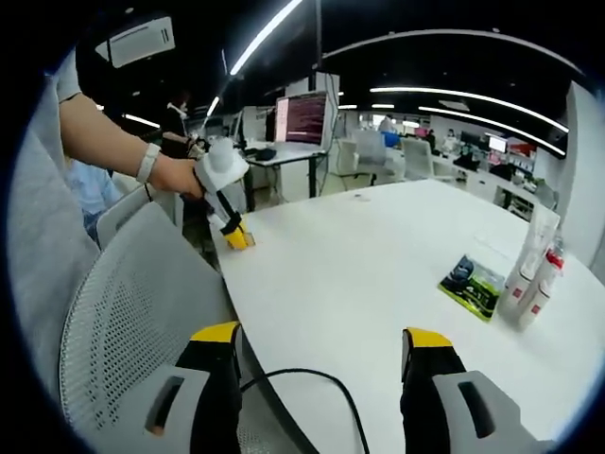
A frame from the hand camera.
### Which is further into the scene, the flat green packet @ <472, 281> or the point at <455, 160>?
The point at <455, 160>.

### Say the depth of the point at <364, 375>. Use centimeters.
Approx. 17.5 cm.

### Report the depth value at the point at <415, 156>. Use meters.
Approx. 1.718 m.

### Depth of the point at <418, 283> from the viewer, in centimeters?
Approx. 29.8 cm.

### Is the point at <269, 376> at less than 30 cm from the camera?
Yes.

